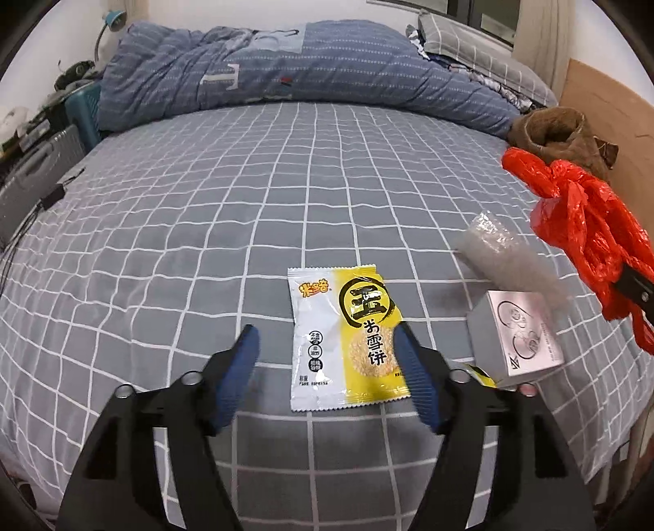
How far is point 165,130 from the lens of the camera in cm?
51.2

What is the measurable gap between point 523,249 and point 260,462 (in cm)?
27.1

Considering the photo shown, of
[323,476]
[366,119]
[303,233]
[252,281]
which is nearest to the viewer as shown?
[323,476]

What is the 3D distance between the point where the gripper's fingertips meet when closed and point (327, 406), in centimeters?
5.5

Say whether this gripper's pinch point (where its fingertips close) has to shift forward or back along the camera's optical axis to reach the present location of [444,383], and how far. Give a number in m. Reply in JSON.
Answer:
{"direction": "back", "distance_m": 0.059}

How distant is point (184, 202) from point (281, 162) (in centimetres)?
15.7

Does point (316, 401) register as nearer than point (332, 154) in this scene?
Yes

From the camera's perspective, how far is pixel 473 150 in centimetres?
49.4

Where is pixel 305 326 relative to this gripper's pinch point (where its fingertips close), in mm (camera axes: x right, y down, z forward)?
(-14, 8, 49)

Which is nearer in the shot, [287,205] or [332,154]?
[287,205]

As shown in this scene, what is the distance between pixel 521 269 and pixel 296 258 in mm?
207

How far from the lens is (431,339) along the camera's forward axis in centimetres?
17.7

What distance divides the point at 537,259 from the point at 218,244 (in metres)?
0.309

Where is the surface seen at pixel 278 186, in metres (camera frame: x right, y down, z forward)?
(-0.058, -0.103, 0.303)

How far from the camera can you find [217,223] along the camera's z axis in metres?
0.247

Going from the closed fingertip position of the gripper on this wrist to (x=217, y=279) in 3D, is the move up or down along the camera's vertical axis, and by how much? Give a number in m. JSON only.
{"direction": "up", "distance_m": 0.025}

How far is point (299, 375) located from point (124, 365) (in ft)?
0.455

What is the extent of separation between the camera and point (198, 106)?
1.966 feet

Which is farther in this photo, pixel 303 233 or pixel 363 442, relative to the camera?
pixel 303 233

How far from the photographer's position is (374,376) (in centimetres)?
15.6

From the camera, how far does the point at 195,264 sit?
0.692 ft

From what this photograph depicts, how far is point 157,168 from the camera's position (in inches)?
13.92

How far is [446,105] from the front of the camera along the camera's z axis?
0.592m

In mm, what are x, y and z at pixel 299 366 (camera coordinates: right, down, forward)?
(-17, 67, 161)

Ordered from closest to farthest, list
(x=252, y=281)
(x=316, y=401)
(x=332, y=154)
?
(x=316, y=401) < (x=252, y=281) < (x=332, y=154)

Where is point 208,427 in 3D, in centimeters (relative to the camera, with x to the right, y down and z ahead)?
(-3.5, 4.7, 5.8)

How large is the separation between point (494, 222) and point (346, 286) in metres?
0.158
